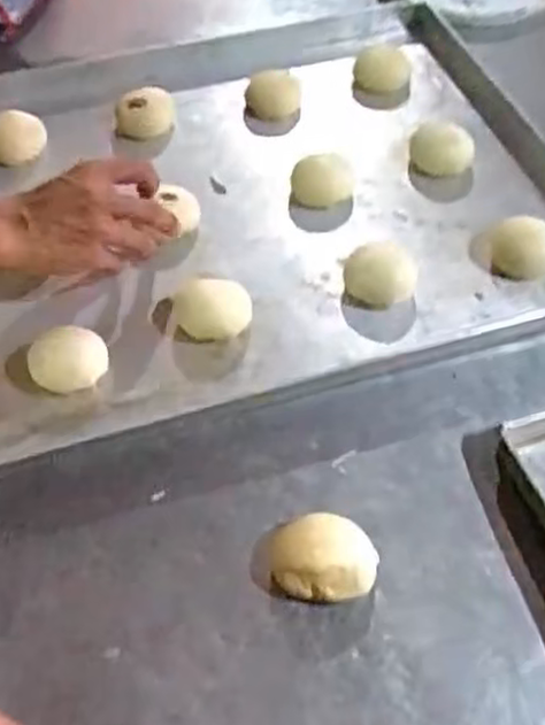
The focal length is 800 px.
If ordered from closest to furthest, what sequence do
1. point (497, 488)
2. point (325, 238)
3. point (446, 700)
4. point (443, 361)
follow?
point (446, 700) < point (497, 488) < point (443, 361) < point (325, 238)

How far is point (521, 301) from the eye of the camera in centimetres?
70.1

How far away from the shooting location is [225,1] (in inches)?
39.12

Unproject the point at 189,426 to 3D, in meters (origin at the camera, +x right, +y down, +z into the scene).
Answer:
(-0.063, 0.049, 0.601)

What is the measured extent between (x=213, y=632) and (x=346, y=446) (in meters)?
0.172

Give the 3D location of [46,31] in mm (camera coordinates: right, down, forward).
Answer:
(-288, -422, 1023)

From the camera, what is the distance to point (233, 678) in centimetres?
50.7

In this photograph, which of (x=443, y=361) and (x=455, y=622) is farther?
(x=443, y=361)

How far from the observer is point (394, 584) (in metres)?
0.554

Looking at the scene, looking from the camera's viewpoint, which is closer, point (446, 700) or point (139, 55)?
point (446, 700)

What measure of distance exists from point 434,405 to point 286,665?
0.238 meters

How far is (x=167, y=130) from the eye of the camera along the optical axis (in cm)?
81.5

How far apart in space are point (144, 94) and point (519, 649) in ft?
2.003

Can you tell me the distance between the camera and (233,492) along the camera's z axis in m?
0.584

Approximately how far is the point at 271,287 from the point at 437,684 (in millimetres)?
350

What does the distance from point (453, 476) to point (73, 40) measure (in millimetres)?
775

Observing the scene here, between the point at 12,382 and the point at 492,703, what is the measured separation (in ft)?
1.369

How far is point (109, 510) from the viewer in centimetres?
57.0

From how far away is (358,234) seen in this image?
28.97 inches

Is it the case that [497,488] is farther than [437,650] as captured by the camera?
Yes

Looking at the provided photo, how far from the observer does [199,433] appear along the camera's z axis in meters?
0.601

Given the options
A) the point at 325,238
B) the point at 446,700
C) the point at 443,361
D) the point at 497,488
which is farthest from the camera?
the point at 325,238

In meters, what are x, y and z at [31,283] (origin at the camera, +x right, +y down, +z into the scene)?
(-0.207, -0.068, 0.682)
